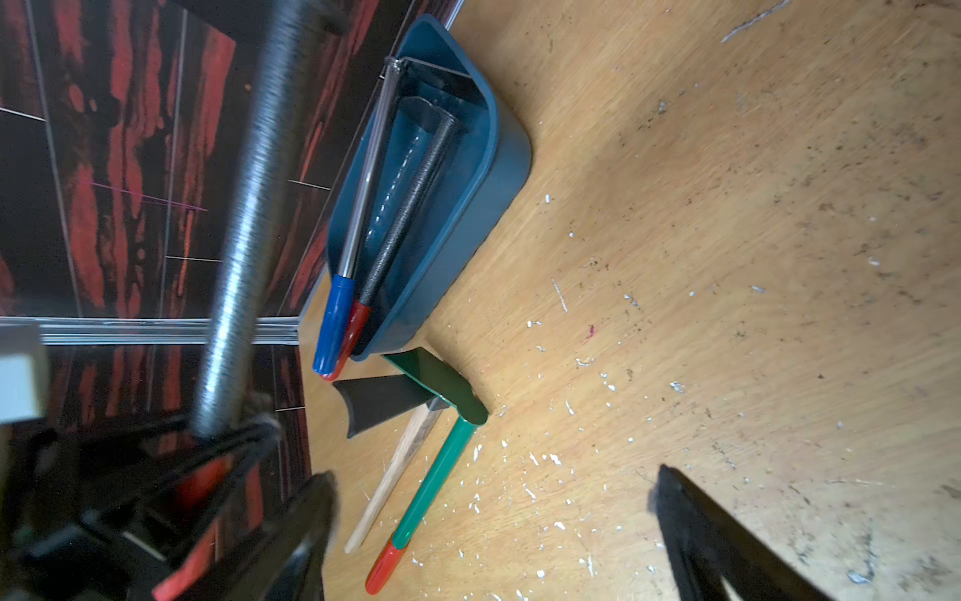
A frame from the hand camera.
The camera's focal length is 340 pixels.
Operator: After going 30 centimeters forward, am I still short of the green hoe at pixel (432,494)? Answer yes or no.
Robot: no
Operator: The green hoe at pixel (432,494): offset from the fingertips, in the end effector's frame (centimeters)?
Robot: 6.6 centimeters to the left; 28.2 centimeters down; 19.4 centimeters forward
